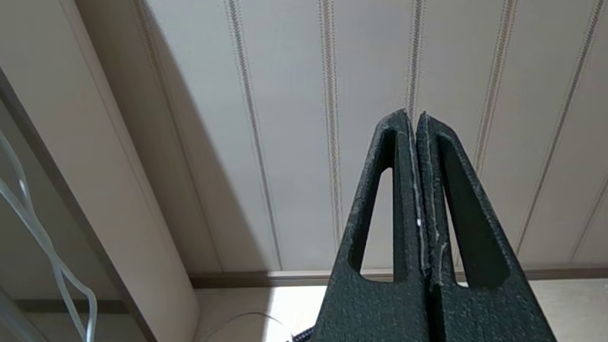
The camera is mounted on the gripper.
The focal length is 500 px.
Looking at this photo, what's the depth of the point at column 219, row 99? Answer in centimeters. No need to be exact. Close to 72 cm.
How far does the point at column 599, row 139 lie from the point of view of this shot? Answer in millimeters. Maybe 689 mm.
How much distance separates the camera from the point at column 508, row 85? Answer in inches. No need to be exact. It's about 25 in away.
